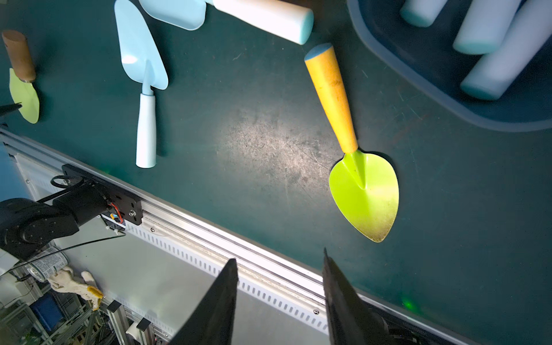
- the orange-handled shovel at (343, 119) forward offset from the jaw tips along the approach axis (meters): 0.125
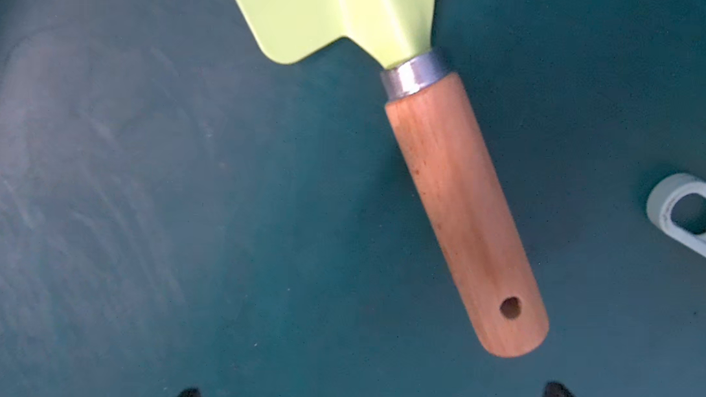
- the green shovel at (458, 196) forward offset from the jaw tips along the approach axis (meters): 0.038
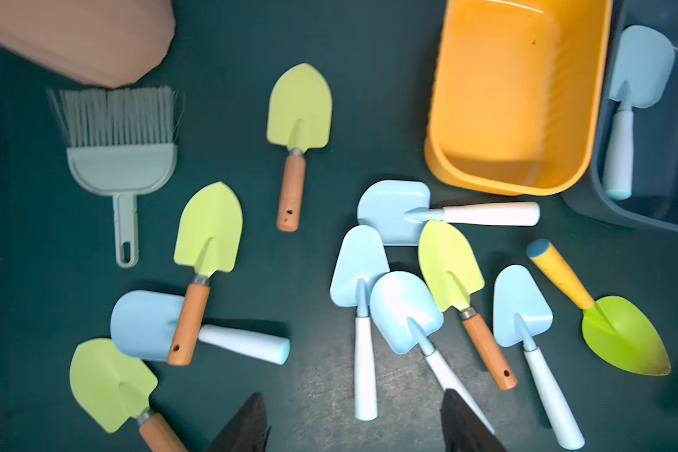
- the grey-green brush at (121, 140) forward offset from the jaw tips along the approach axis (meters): 0.268
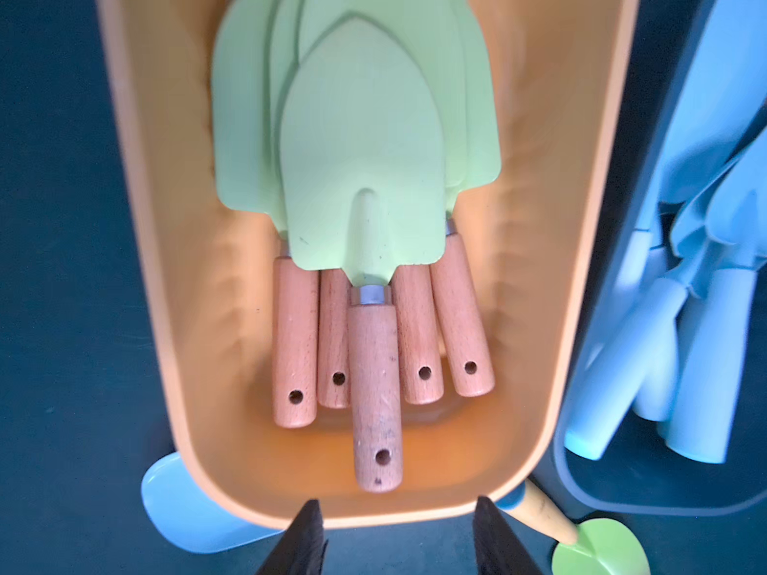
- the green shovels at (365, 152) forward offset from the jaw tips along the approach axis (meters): 0.092
